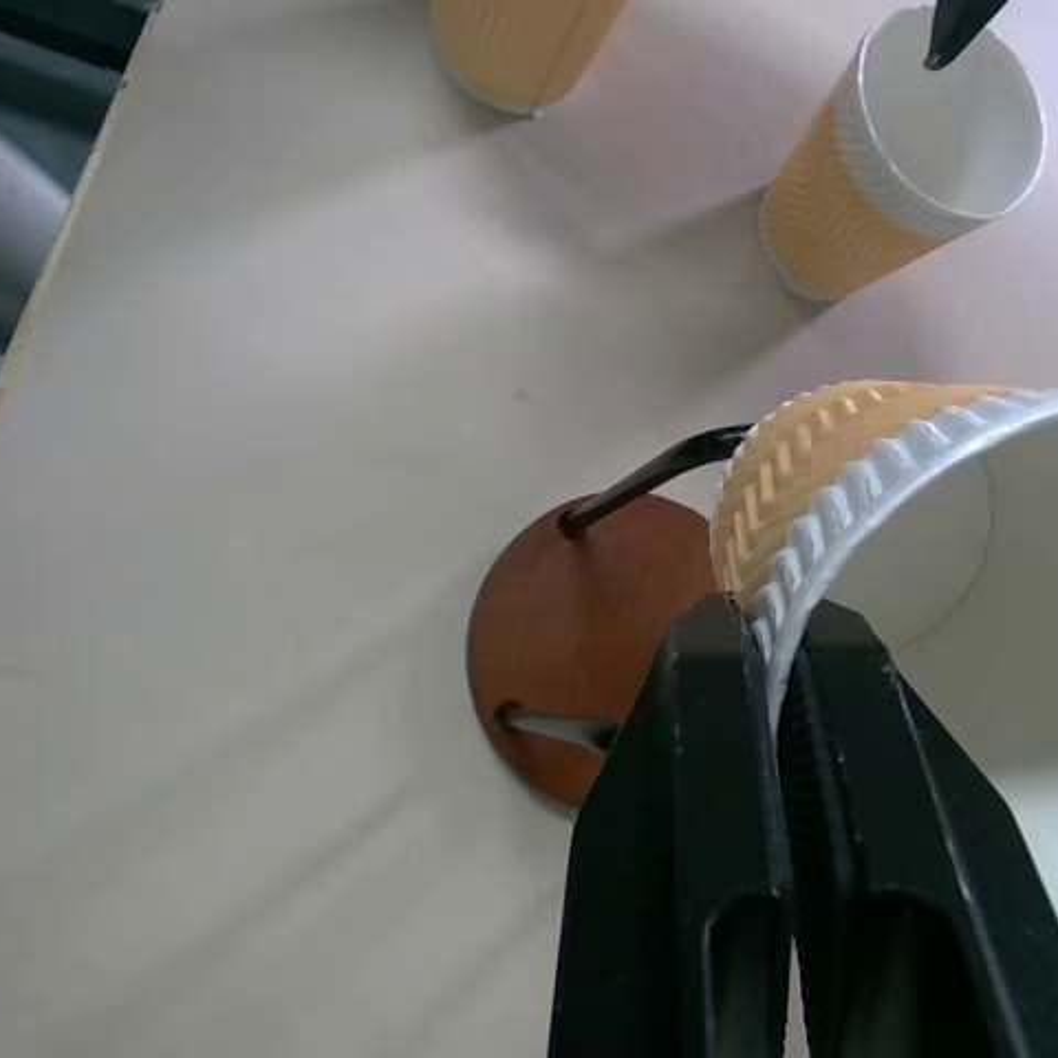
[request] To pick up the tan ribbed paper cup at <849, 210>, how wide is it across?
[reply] Just about 6.2 centimeters.
